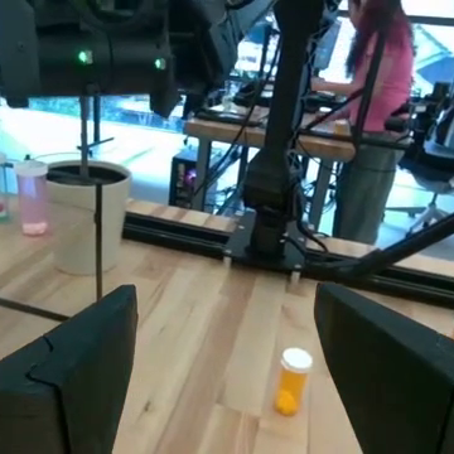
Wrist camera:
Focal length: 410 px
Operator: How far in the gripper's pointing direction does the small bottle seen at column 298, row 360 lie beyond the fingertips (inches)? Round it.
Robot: 8 inches.
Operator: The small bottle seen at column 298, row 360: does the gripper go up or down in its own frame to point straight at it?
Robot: Down.
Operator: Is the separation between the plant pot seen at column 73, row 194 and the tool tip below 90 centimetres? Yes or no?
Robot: Yes.
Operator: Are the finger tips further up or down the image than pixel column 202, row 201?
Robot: Down.
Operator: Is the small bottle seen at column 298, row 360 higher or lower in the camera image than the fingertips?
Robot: Lower.
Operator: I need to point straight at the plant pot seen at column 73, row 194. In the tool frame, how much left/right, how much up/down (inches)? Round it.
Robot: Left 6 inches; down 3 inches.
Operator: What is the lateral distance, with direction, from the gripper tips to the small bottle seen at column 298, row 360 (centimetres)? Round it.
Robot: Right 9 centimetres.
